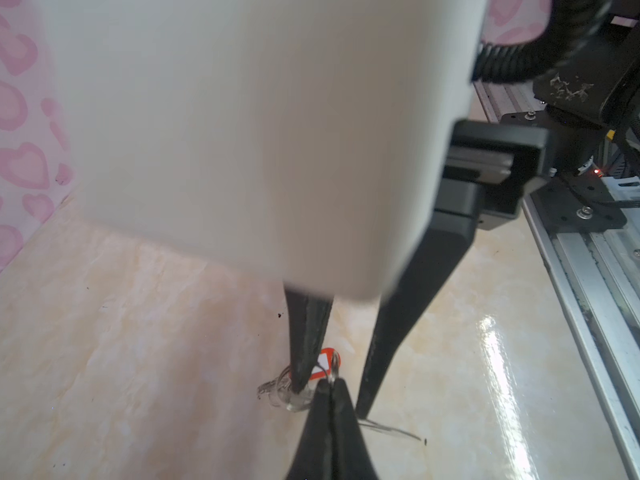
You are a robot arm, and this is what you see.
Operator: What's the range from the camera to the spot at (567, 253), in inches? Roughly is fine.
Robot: 10 inches.
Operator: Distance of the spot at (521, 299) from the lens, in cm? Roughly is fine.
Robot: 25 centimeters.
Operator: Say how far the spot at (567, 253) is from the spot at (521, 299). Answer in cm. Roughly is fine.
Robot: 7 centimeters.
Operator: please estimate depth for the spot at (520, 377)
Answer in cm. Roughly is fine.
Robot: 21 centimeters.
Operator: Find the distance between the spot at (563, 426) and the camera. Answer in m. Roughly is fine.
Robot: 0.19 meters.
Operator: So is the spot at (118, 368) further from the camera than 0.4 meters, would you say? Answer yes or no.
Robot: No.
